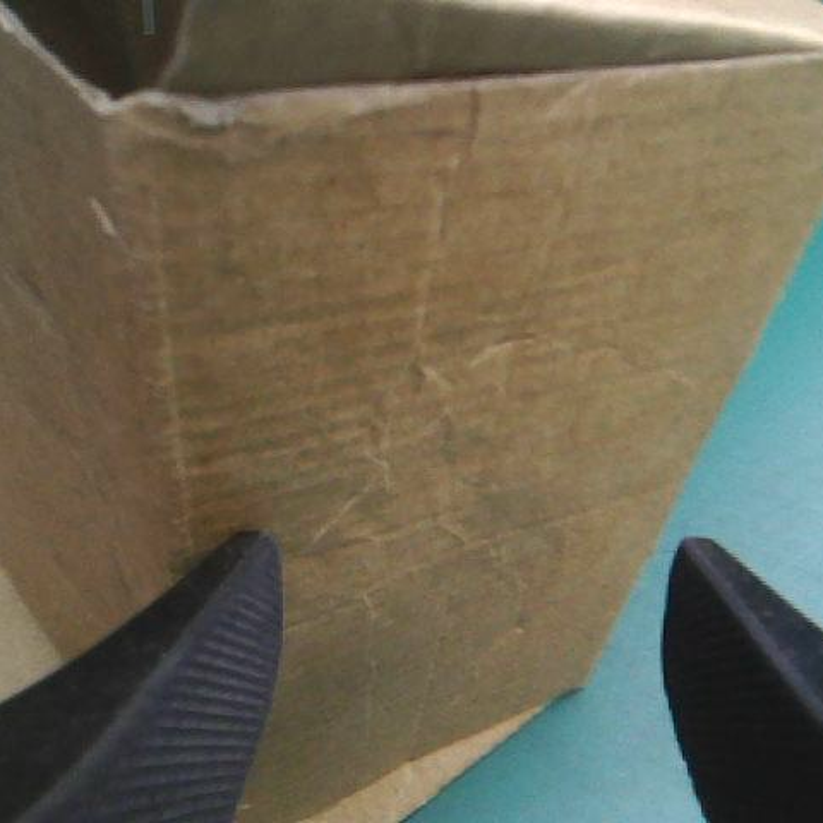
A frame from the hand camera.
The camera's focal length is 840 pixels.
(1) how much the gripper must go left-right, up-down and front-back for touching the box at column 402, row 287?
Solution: left: 0.9 centimetres, up: 4.6 centimetres and back: 0.0 centimetres
